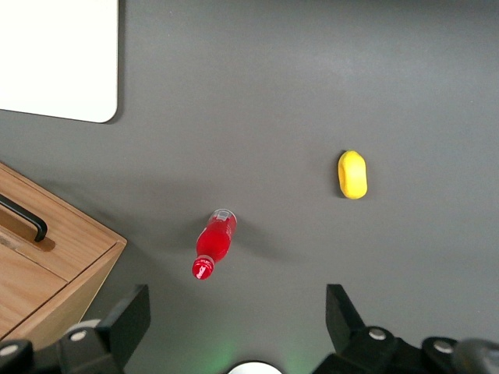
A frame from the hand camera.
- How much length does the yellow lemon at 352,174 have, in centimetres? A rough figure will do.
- 8 cm.
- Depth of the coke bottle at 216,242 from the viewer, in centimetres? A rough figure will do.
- 46 cm.
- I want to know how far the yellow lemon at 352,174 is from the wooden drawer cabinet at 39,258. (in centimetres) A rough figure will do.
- 50 cm.
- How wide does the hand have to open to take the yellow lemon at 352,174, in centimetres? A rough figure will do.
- 5 cm.
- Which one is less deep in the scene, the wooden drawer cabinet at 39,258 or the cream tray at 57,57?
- The wooden drawer cabinet.
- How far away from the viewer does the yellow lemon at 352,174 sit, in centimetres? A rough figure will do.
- 50 cm.
